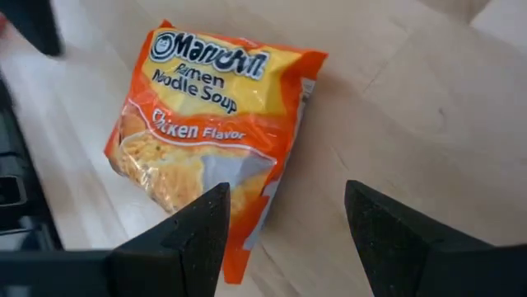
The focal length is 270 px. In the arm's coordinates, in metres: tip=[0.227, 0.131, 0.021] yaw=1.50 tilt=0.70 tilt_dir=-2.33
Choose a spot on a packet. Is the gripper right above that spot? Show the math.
Packet: at (206, 124)
Where the gripper would land: (319, 188)
Error right in the image ≈ -0.052 m
Error up in the image ≈ 0.033 m
Image right, in the arm's axes = (cos(yaw), sin(yaw)) = (cos(1.50), sin(1.50)) = (0.071, 0.997)
Image up, in the arm's axes = (-sin(yaw), cos(yaw)) = (-0.997, 0.071)
Move = error right * image right + error up * image up = -0.052 * (0.071, 0.997) + 0.033 * (-0.997, 0.071) = (-0.037, -0.050) m
Target = tip + move = (0.227, 0.131) + (-0.037, -0.050) = (0.190, 0.081) m
Distance to move = sqrt((-0.037)^2 + (-0.050)^2) = 0.062 m
Lined up (within 0.02 m)? 0.062 >= 0.02, so no
